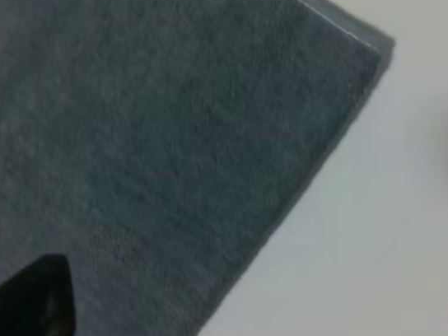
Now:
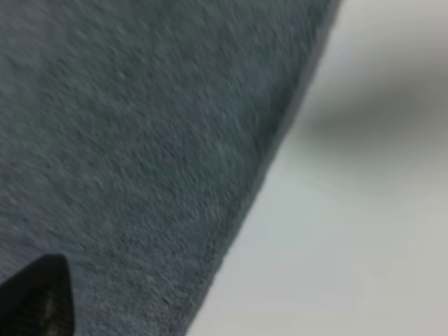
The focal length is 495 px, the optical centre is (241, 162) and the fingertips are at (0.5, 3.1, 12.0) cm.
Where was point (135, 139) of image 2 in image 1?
[231, 139]
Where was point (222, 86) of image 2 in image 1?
[296, 114]
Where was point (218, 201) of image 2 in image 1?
[277, 191]
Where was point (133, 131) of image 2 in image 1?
[231, 133]
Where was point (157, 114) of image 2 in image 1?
[249, 125]
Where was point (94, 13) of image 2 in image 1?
[226, 53]
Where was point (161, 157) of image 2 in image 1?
[245, 155]
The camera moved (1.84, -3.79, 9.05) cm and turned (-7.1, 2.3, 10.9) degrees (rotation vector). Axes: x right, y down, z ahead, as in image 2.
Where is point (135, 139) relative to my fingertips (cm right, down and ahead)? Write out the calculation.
In image 1: (231, 139)
Lens distortion: small
With the camera's turn undone = (231, 139) rotated by (7.1, -2.3, -10.9) degrees = (201, 81)
Parallax in x = 201 − 135 = 66 px
Pixels from centre = 201 − 241 = -40 px
Depth = (focal length × move right − pixels from centre × move ahead) / parallax = (495 × 1.84 − (-40) × 9.05) / 66 = (910.8 − (-362)) / 66 = 1272.8 / 66 = 19.3 cm
Right of the camera = (x − centre x) × depth / focal length = (135 − 241) × 19.3 / 495 = -4.1 cm
Down from the camera = (y − centre y) × depth / focal length = (139 − 162) × 19.3 / 495 = -0.9 cm
Offset = (right, down, depth) − fingertips = (-4.1, -0.9, 19.3) − (0.5, 3.1, 12.0) = (-4.6, -4.0, 7.3) cm
Is that point where the fingertips would close? no
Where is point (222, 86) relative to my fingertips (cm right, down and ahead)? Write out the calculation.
In image 1: (296, 114)
Lens distortion: small
With the camera's turn undone = (296, 114) rotated by (7.1, -2.3, -10.9) degrees = (261, 44)
Parallax in y = 44 − 86 = -42 px
Pixels from centre = 44 − 162 = -118 px
Depth = (focal length × move down − pixels from centre × move ahead) / parallax = (495 × (-3.79) − (-118) × 9.05) / (-42) = (-1876.05 − (-1067.9)) / (-42) = -808.15 / (-42) = 19.2 cm
Right of the camera = (x − centre x) × depth / focal length = (222 − 241) × 19.2 / 495 = -0.7 cm
Down from the camera = (y − centre y) × depth / focal length = (86 − 162) × 19.2 / 495 = -2.9 cm
Offset = (right, down, depth) − fingertips = (-0.7, -2.9, 19.2) − (0.5, 3.1, 12.0) = (-1.2, -6.0, 7.2) cm
Is that point where the fingertips would close? no
